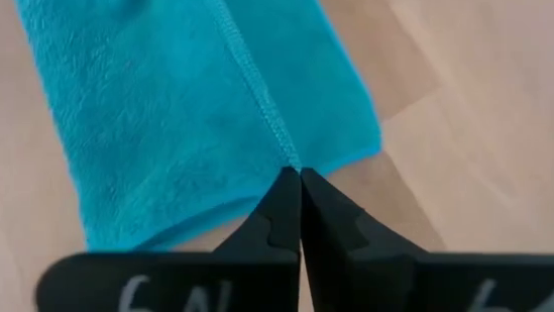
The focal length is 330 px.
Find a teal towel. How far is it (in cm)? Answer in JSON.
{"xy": [206, 94], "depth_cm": 16.9}
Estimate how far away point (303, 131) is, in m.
0.169
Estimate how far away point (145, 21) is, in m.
0.178
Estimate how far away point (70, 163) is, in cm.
16.6
